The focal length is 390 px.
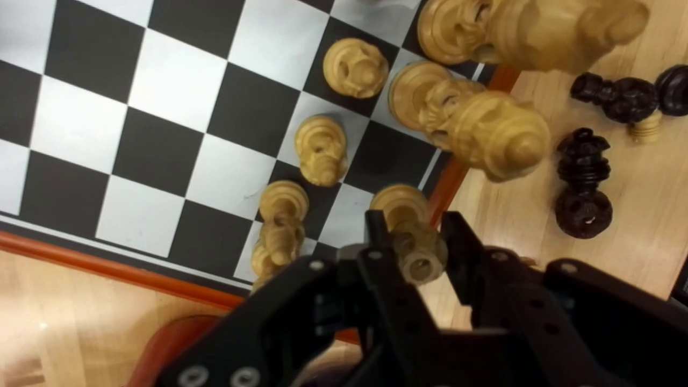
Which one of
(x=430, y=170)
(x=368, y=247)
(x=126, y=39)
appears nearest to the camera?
(x=368, y=247)

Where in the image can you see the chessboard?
(452, 186)

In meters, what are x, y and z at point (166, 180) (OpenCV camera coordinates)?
(-0.100, -0.008, 0.221)

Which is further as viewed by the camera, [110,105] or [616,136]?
[616,136]

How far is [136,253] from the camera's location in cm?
23.3

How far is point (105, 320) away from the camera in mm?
267

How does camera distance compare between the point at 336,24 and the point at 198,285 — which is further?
the point at 198,285

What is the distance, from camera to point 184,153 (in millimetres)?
217

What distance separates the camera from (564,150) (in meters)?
0.245

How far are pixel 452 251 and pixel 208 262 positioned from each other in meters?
0.152

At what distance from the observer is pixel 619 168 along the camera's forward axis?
26.8 cm

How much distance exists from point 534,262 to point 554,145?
8.8cm

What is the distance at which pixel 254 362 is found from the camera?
8.3 centimetres

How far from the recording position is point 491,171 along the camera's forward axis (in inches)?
4.93

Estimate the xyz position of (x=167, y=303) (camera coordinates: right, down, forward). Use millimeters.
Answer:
(-119, 74, 266)

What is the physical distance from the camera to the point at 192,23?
19.6cm

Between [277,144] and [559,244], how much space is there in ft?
0.703

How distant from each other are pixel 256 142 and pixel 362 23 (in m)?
0.084
